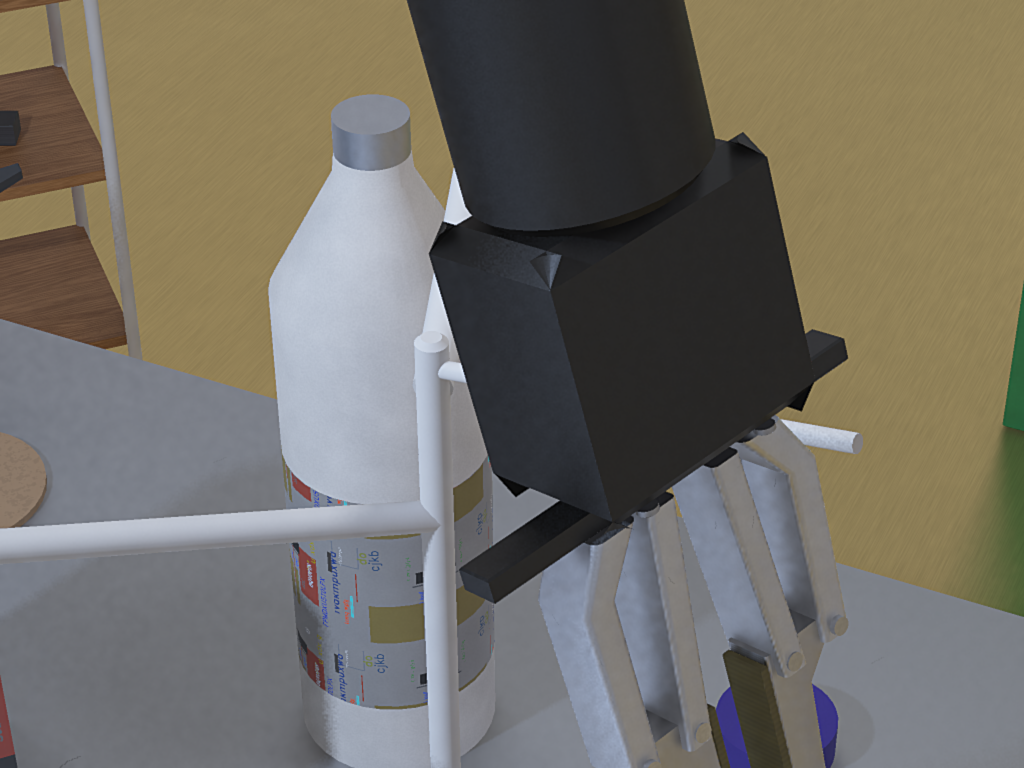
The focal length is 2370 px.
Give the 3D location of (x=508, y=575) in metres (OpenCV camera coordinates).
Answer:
(-0.001, 0.038, 0.467)

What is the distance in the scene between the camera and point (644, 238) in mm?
451

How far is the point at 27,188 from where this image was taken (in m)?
2.150

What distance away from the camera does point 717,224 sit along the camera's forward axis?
0.462 m

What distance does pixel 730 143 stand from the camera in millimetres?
466

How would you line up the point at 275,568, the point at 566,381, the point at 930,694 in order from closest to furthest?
the point at 566,381
the point at 930,694
the point at 275,568

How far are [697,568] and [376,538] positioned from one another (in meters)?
0.242

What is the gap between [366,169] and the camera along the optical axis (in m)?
0.895

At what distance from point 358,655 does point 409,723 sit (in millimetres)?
44

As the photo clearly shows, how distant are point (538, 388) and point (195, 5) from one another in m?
3.265

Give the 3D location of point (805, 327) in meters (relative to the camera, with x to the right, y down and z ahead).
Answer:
(0.365, -0.070, 2.943)

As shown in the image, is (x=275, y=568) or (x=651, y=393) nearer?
(x=651, y=393)

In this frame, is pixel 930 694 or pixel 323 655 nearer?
pixel 323 655

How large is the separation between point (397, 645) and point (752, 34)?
2.655 m

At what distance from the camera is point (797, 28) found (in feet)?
11.687

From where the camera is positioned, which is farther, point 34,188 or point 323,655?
point 34,188

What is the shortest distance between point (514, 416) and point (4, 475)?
0.787m

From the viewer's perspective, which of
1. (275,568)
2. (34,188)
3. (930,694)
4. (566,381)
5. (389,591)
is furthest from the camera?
(34,188)

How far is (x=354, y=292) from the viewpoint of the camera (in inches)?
35.70

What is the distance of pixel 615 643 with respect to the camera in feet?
1.595

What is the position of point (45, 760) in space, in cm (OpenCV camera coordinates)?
(-20.8, 16.8, 105.7)

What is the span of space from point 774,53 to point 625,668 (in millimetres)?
3083

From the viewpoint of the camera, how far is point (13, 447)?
1.231 metres
